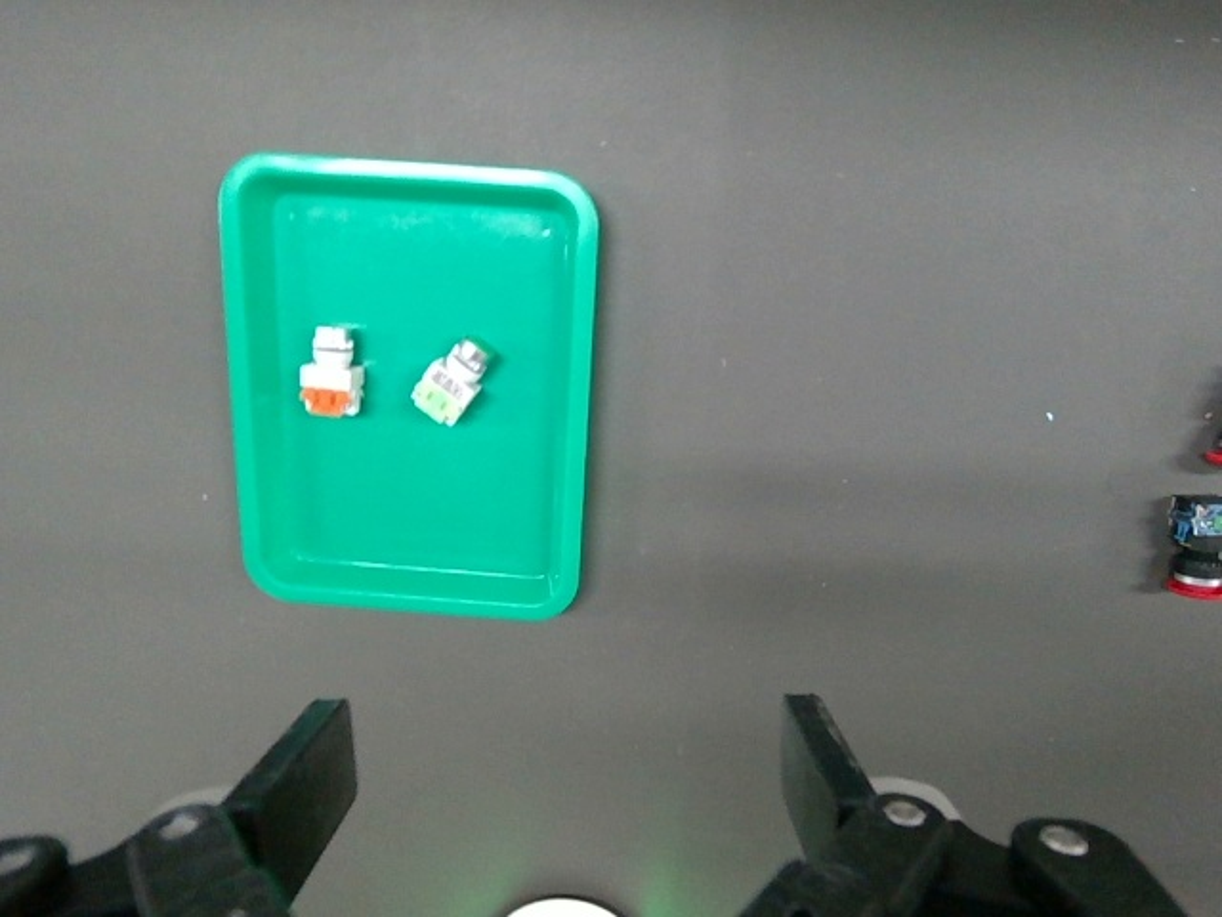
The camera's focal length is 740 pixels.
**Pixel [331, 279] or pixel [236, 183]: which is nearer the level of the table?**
Pixel [331, 279]

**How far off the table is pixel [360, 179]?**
About 1.7 cm

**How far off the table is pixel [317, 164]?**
About 1.9 cm

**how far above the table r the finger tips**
About 41.2 cm

